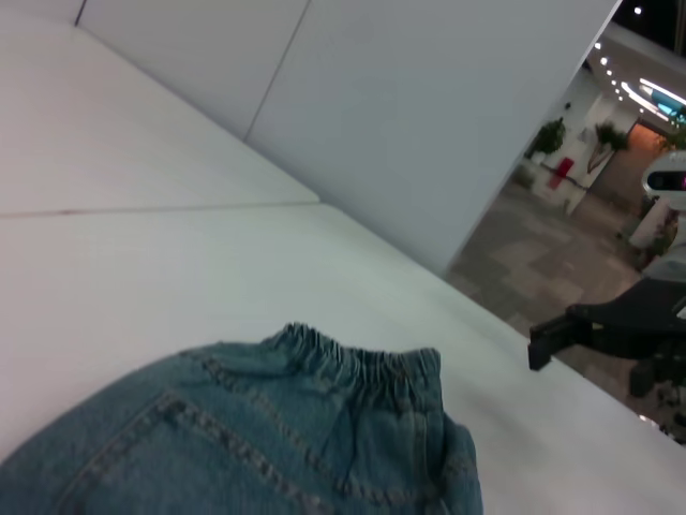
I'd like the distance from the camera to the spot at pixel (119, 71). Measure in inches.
Around 41.6 in.
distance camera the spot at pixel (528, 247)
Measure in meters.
Around 5.058 m.
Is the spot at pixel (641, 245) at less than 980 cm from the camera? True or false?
true
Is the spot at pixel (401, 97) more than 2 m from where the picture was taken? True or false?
false
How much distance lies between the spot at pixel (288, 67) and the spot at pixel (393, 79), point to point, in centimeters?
My estimate is 17.3 cm.
